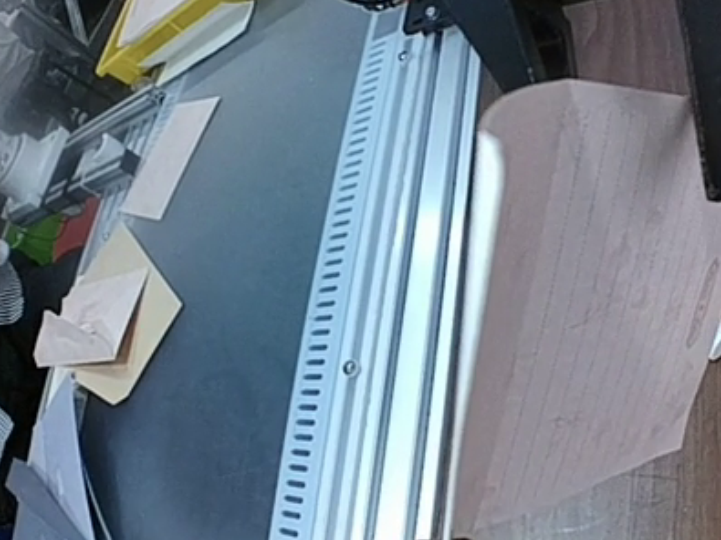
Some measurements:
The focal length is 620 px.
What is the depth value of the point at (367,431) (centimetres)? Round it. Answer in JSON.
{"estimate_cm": 39}
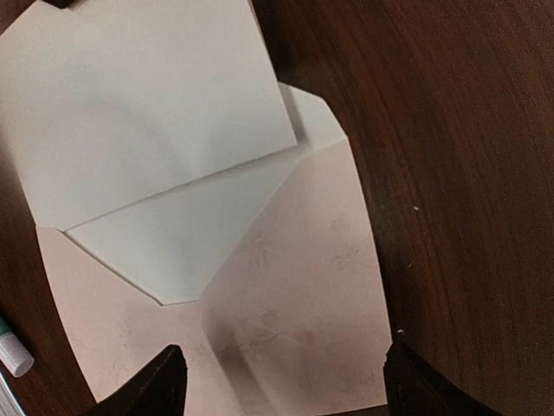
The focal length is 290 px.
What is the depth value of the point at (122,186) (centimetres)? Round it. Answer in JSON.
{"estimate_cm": 11}
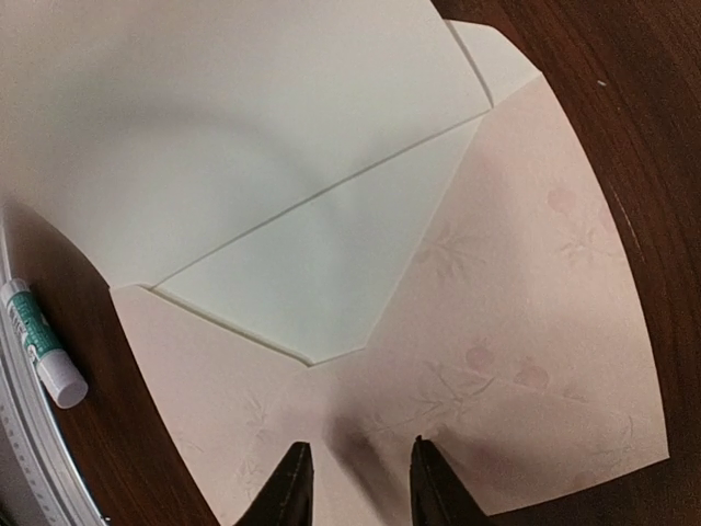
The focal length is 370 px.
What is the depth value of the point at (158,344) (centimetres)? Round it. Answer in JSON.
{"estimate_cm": 12}
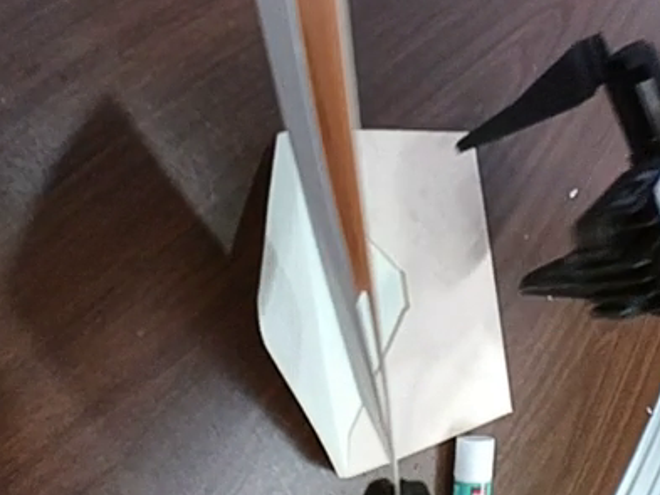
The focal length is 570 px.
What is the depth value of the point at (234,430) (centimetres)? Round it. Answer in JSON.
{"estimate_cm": 23}
